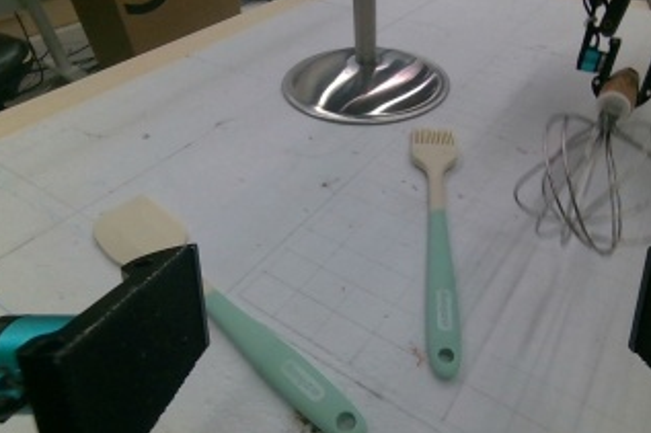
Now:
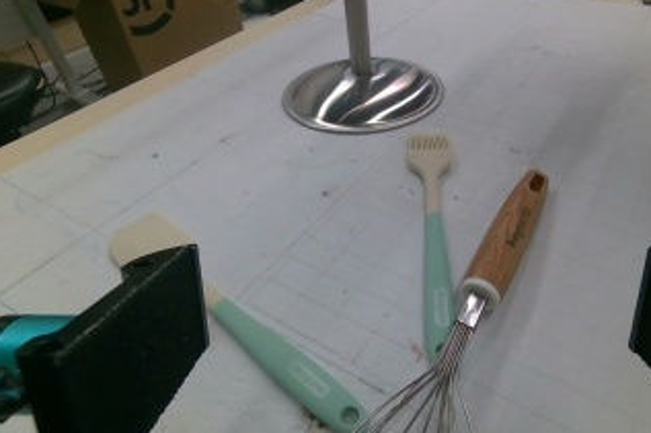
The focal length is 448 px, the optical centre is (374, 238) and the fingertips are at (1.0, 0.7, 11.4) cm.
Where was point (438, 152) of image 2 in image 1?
[443, 148]
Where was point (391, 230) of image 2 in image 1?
[392, 226]
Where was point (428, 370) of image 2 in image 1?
[429, 375]
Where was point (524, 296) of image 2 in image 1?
[529, 301]
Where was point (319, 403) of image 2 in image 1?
[313, 406]
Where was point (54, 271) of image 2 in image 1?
[32, 253]
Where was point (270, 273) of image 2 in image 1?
[263, 266]
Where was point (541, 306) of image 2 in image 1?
[545, 313]
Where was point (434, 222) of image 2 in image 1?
[438, 220]
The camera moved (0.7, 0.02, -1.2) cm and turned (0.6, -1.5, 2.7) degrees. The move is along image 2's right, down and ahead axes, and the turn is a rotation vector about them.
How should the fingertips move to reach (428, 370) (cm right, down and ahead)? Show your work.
In image 1: (429, 375)
Lens distortion: small
Without the rotation = (429, 375) rotated by (-0.6, 1.5, -2.7) degrees = (448, 378)
Shift in x = 448 − 428 = 20 px
Pixels from centre = 448 − 374 = 74 px
Depth = (focal length × move right − pixels from centre × move ahead) ÷ shift = (448 × 0.7 − 74 × (-1.2)) ÷ 20 = (313.6 − (-88.8)) ÷ 20 = 402.4 ÷ 20 = 20.1 cm
Right of the camera = (x − centre x) × depth ÷ focal length = (428 − 374) × 20.1 ÷ 448 = 2.4 cm
Down from the camera = (y − centre y) × depth ÷ focal length = (370 − 238) × 20.1 ÷ 448 = 5.9 cm
Offset = (right, down, depth) − fingertips = (2.4, 5.9, 20.1) − (1.0, 0.7, 11.4) = (1.4, 5.2, 8.7) cm
Between the fingers? no
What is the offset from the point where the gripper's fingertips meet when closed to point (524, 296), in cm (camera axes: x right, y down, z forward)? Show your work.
In image 1: (529, 301)
Lens distortion: small
Without the rotation = (529, 301) rotated by (-0.6, 1.5, -2.7) degrees = (545, 299)
Shift in x = 545 − 524 = 21 px
Pixels from centre = 545 − 374 = 171 px
Depth = (focal length × move right − pixels from centre × move ahead) ÷ shift = (448 × 0.7 − 171 × (-1.2)) ÷ 21 = (313.6 − (-205.2)) ÷ 21 = 518.8 ÷ 21 = 24.7 cm
Right of the camera = (x − centre x) × depth ÷ focal length = (524 − 374) × 24.7 ÷ 448 = 8.3 cm
Down from the camera = (y − centre y) × depth ÷ focal length = (296 − 238) × 24.7 ÷ 448 = 3.2 cm
Offset = (right, down, depth) − fingertips = (8.3, 3.2, 24.7) − (1.0, 0.7, 11.4) = (7.3, 2.5, 13.3) cm
Between the fingers? no
